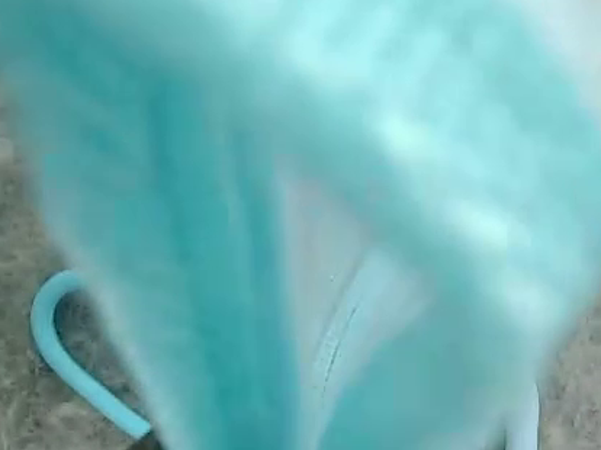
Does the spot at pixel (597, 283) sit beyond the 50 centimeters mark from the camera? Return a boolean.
False
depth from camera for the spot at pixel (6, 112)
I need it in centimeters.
Approx. 18.0 centimeters.
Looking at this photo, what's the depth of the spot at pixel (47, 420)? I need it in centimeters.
Approx. 17.9 centimeters.
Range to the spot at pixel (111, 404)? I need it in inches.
Approx. 7.2 inches.
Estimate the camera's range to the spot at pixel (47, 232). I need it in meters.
Approx. 0.181 meters.
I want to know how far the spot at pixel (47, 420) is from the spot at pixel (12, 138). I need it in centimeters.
Approx. 7.4 centimeters.
